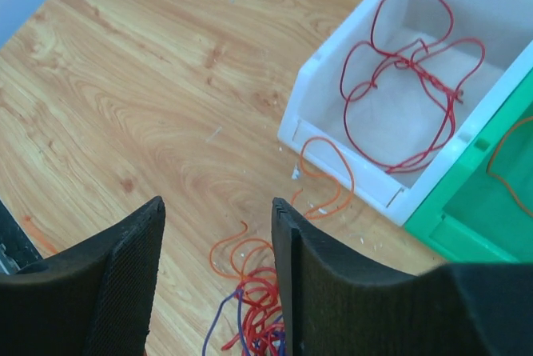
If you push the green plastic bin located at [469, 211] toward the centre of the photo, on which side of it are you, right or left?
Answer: right
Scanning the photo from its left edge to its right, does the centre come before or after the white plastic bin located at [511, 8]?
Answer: before
